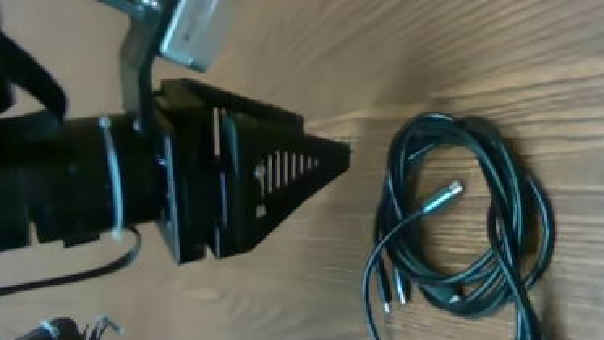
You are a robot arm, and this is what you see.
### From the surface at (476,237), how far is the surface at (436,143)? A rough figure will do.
Estimated: 7 cm.

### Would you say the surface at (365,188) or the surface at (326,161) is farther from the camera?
I'd go with the surface at (365,188).

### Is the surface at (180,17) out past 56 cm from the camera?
no

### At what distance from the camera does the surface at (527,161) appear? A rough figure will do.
29 cm, roughly.

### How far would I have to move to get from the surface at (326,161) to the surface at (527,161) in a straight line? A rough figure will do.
The distance is about 11 cm.

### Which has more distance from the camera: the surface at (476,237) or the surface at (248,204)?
Farther: the surface at (476,237)

